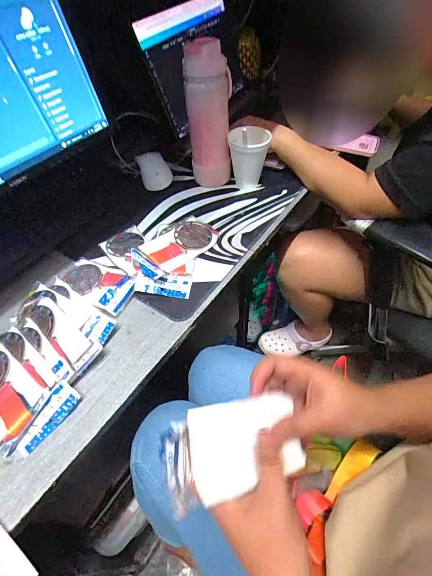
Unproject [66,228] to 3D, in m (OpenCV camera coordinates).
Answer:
(-0.270, -0.108, 0.545)

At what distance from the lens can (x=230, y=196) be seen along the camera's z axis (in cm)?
59.2

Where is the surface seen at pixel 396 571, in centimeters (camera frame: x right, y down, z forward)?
(13.6, 21.4, 22.8)

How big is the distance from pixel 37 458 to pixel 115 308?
0.191 metres

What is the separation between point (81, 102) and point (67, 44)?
84 mm

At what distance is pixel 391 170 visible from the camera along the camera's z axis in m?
0.479

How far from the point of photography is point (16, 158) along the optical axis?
500 mm

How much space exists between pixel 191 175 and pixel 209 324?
1.178 ft

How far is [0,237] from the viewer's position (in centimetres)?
49.4

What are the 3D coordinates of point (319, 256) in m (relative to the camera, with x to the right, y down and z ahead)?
(0.230, -0.071, 0.672)

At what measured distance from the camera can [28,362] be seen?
0.369 meters

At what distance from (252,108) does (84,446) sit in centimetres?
108.6

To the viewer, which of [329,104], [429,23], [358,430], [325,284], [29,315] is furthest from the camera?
[329,104]

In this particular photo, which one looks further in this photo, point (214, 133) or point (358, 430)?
point (214, 133)

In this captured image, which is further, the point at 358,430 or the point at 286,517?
the point at 358,430

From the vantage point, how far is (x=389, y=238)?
1.701 feet

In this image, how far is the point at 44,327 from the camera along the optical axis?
0.400 m

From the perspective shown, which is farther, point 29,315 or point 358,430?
point 29,315

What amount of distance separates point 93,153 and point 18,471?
1.821 ft

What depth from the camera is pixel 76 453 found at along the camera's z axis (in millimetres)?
317

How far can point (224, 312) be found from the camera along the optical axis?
776 millimetres

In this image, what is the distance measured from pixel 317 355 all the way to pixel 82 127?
2.974 feet

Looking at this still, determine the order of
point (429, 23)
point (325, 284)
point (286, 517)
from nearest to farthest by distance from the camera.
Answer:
1. point (286, 517)
2. point (429, 23)
3. point (325, 284)
